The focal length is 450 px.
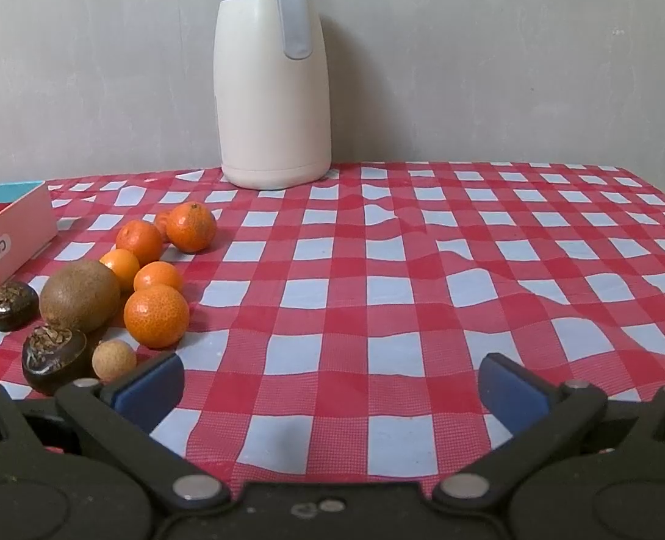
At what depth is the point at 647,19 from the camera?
0.462m

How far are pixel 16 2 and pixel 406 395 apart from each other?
746 mm

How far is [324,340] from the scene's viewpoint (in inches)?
10.06

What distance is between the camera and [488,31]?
19.70 inches

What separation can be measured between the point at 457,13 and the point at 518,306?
0.414 metres

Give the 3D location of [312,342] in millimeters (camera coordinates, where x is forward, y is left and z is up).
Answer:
(255, 11, -41)

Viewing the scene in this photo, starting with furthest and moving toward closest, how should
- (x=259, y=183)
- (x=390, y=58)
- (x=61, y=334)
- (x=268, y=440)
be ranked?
(x=390, y=58) → (x=259, y=183) → (x=61, y=334) → (x=268, y=440)

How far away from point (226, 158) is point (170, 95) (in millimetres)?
172

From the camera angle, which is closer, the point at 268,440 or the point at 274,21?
the point at 268,440

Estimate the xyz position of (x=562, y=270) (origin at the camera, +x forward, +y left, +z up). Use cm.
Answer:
(30.9, -17.1, -0.2)

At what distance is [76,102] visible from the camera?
560 millimetres

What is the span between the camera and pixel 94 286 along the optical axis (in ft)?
0.817

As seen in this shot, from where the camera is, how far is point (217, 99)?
45.3 cm

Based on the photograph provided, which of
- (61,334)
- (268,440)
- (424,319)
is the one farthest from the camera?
(424,319)

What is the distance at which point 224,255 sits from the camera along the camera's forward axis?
0.354 meters

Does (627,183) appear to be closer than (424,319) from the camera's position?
No

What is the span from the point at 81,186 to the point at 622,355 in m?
0.602

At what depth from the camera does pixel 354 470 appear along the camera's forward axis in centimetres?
17.8

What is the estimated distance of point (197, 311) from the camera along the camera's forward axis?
0.284 meters

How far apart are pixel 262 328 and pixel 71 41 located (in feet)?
1.805

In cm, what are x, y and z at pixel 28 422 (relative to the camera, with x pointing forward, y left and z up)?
(7.3, 6.1, -3.1)

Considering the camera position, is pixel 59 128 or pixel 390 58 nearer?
pixel 390 58

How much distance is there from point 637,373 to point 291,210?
324 millimetres
